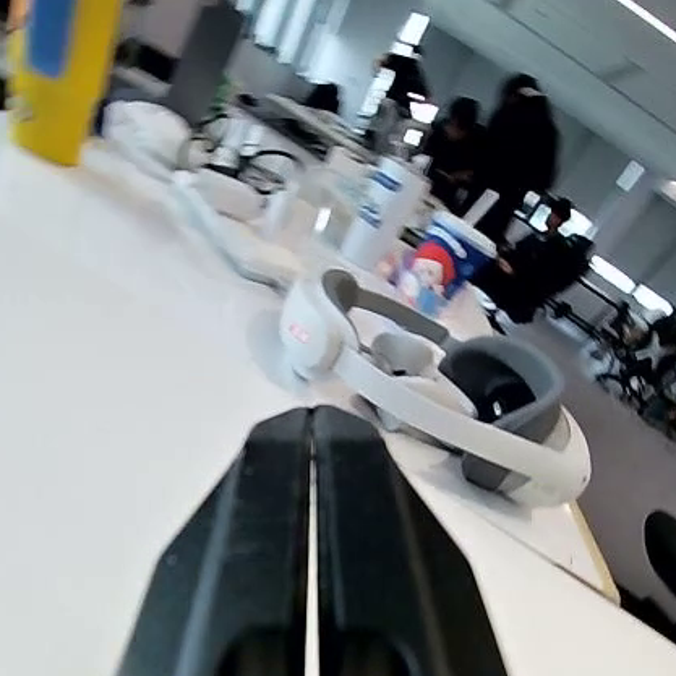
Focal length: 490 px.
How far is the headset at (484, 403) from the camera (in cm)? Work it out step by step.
Real span ≈ 28.1 cm
Opposite edges: (295, 285), (589, 469)
Span in the image = √((589 - 295)² + (469 - 285)²) = 347 px
Depth = focal length · real span / span in the image = 490 · 28.1 / 347 = 39.7 cm
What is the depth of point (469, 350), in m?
0.507
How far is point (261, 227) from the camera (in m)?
0.581
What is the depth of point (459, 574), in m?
0.063
